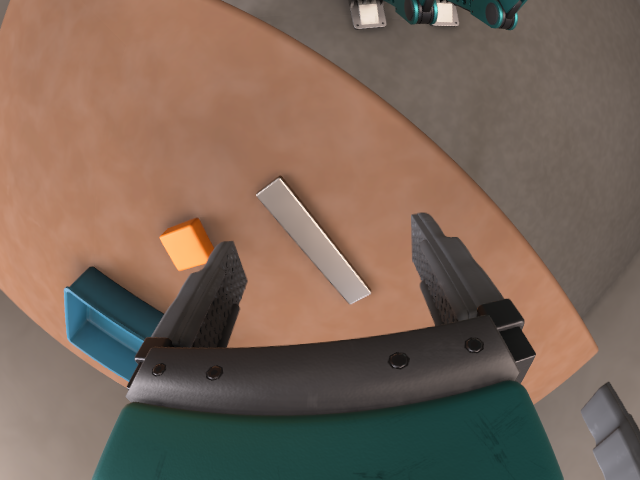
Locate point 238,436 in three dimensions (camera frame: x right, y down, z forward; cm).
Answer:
(-1.6, 3.8, 4.5)

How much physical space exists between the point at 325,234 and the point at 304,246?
0.024 meters

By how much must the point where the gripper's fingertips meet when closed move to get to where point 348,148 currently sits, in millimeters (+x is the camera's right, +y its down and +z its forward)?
(23, -86, 90)

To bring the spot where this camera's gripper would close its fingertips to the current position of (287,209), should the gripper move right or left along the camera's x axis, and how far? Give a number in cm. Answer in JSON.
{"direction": "left", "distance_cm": 3.2}

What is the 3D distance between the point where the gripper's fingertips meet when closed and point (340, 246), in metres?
0.138

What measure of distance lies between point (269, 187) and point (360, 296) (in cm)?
15.3

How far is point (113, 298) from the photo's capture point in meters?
0.303

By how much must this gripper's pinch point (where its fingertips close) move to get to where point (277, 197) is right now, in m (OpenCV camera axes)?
(-0.041, -0.044, 0.104)

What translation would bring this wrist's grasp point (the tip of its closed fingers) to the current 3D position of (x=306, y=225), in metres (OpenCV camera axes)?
(-0.015, -0.019, 0.117)

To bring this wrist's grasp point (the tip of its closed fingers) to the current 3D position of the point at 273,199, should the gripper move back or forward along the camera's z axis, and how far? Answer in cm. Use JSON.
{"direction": "forward", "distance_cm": 10.5}

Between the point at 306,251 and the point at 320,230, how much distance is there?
0.027 meters

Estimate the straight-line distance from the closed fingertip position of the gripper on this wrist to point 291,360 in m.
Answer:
0.094

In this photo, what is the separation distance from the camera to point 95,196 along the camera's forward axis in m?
0.265

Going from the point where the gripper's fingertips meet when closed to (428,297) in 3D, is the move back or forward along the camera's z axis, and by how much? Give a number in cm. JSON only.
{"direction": "back", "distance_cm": 3.5}

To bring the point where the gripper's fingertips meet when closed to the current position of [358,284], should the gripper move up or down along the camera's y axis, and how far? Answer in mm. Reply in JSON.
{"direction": "down", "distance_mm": 42}

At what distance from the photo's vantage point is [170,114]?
0.743ft

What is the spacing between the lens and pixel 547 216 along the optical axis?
43.65 inches

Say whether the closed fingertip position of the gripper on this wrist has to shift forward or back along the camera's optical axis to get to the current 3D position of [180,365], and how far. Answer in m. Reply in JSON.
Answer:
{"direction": "back", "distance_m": 0.089}

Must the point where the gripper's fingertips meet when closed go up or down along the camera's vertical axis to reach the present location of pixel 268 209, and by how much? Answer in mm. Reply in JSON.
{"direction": "up", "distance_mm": 34}

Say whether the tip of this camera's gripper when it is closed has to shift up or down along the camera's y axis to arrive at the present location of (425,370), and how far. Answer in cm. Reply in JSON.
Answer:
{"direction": "down", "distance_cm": 2.2}
